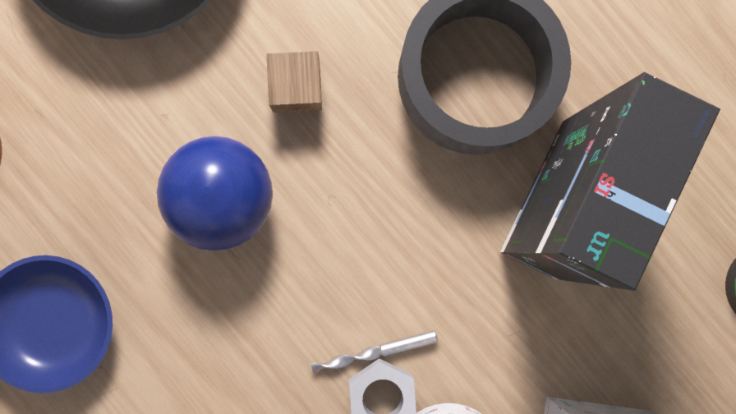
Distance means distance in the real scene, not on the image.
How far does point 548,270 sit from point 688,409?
0.442ft

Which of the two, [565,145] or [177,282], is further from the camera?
[177,282]

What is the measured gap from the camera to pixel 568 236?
0.422m

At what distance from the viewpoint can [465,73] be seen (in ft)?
1.944

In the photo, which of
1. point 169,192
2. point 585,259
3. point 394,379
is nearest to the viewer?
point 585,259

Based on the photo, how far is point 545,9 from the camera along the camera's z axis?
1.793ft

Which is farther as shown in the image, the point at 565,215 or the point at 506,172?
the point at 506,172

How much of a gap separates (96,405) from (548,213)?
0.298 m

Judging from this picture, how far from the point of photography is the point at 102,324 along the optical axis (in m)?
0.572

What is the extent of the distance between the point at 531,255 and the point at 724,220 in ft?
0.533

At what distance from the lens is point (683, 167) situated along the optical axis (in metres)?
0.424

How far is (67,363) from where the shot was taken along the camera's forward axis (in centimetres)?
57.4

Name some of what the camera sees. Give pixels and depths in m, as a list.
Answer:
- bowl [51,324]: 0.577 m
- nut [383,373]: 0.563 m
- box [611,184]: 0.423 m

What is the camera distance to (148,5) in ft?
1.913

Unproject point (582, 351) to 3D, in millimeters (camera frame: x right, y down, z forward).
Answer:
(133, 90, 586)

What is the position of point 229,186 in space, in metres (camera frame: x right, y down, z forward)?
(-0.076, -0.011, 0.522)

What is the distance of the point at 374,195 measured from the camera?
23.16 inches

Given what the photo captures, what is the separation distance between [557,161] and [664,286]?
11.8 centimetres
